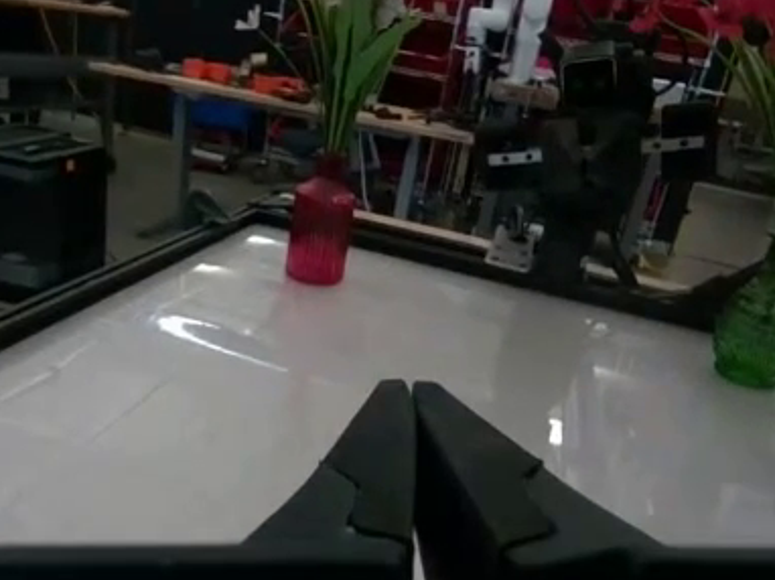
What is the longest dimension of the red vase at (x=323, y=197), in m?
At its longest, the red vase at (x=323, y=197) measures roughly 0.125 metres.
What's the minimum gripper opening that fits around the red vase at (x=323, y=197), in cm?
A grasp on the red vase at (x=323, y=197) requires a jaw opening of about 5.9 centimetres.
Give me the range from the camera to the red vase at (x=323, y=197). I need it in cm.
The depth of the red vase at (x=323, y=197) is 62.2 centimetres.
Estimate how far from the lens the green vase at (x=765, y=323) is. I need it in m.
The green vase at (x=765, y=323) appears at a camera distance of 0.555 metres.
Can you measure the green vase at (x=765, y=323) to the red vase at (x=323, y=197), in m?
A straight line from the green vase at (x=765, y=323) to the red vase at (x=323, y=197) would be 0.403 metres long.
